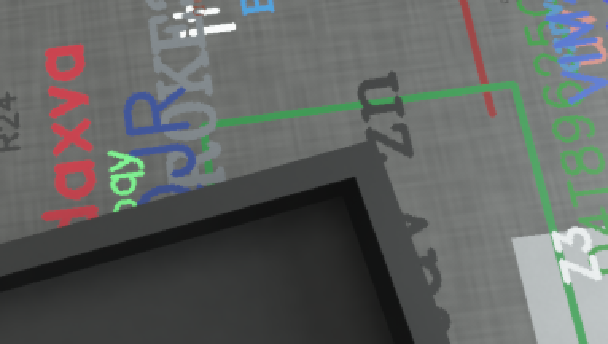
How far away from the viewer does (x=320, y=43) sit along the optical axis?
0.511ft

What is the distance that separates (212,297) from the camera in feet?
0.45

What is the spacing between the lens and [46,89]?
0.15 meters

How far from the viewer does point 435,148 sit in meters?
0.15

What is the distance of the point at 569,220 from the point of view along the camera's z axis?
0.495 feet
